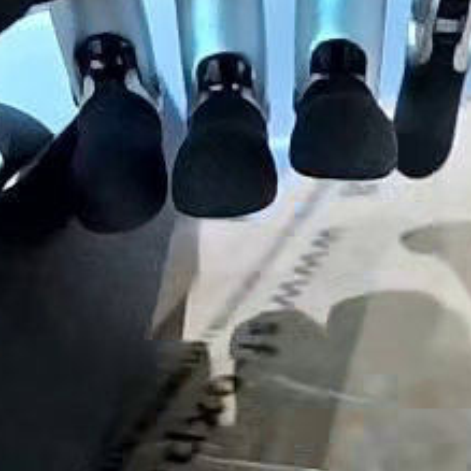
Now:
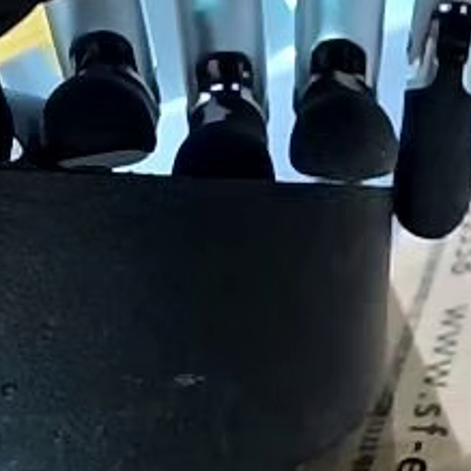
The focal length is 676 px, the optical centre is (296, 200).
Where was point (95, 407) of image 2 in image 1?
moved
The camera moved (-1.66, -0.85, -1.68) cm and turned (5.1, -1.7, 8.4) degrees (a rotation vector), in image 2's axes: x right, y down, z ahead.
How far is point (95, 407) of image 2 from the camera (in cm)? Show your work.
Same point in image 1: it moved, so can't triangulate
Estimated depth ≈ 7.4 cm
